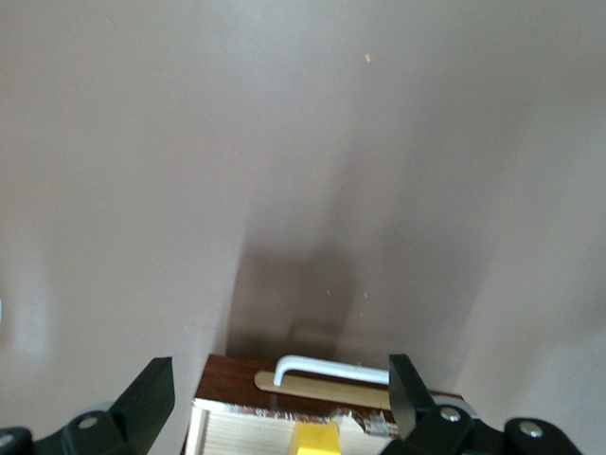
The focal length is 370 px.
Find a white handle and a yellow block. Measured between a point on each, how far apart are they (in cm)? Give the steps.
White handle: pixel (289, 362), depth ~ 39.1 cm
Yellow block: pixel (312, 440), depth ~ 41.3 cm
Gap across the image ~ 10.0 cm
Depth gap = 41.3 - 39.1 = 2.2 cm
Distance = sqrt(gap across the image**2 + depth gap**2) = sqrt(10.0**2 + 2.2**2) = 10.2 cm
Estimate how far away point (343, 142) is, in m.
0.458
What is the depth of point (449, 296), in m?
0.535
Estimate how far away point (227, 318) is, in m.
0.530
